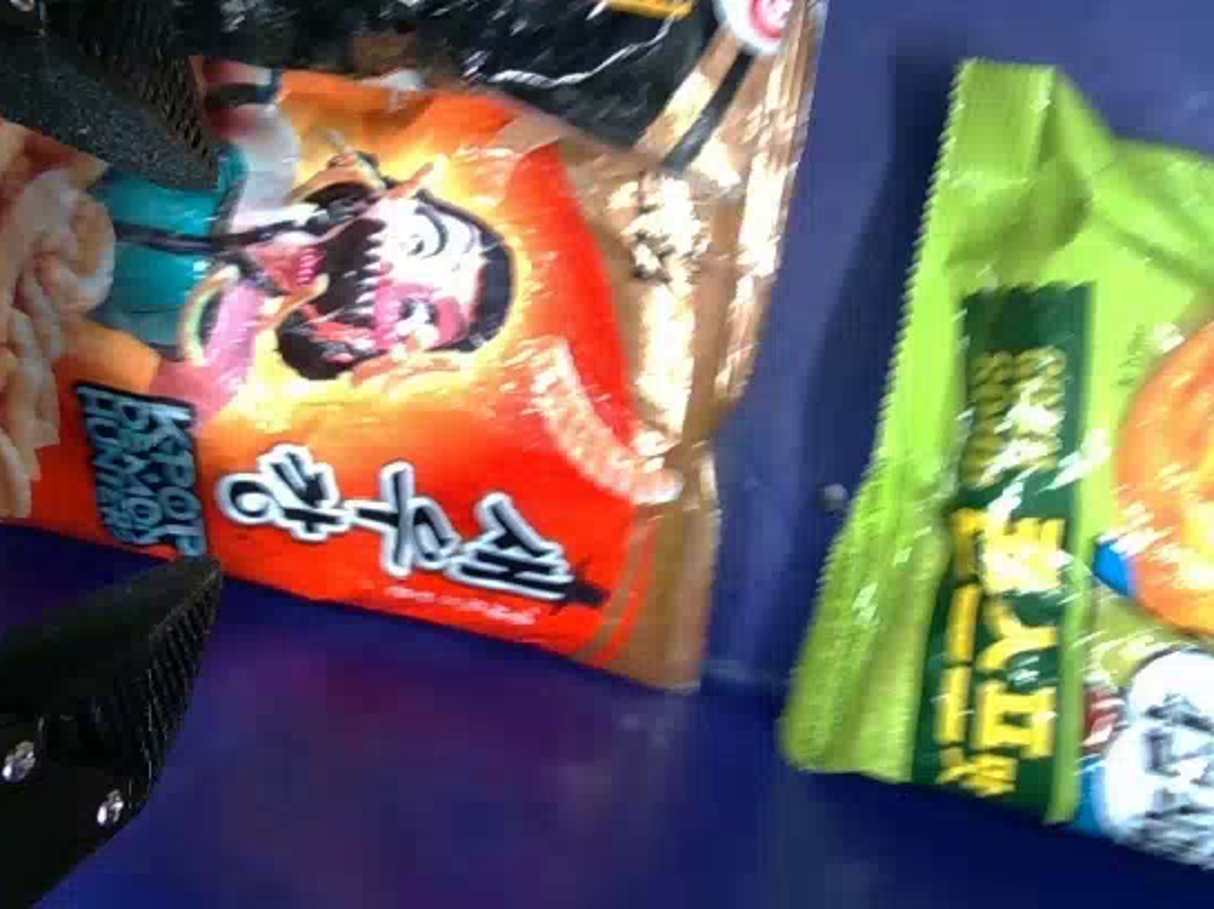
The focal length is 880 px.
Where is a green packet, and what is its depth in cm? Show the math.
Location: (1032, 632)
Endpoints: (1015, 805), (1178, 151)
Apparent size = sqrt((1178 - 1015)**2 + (805 - 151)**2) = 674 px
Real size ~ 14.5 cm
Distance from the camera = focal length * real size / apparent size = 880 * 14.5 / 674 = 18.9 cm
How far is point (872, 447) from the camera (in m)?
0.232
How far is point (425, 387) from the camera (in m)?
0.217
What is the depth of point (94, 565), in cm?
25.3
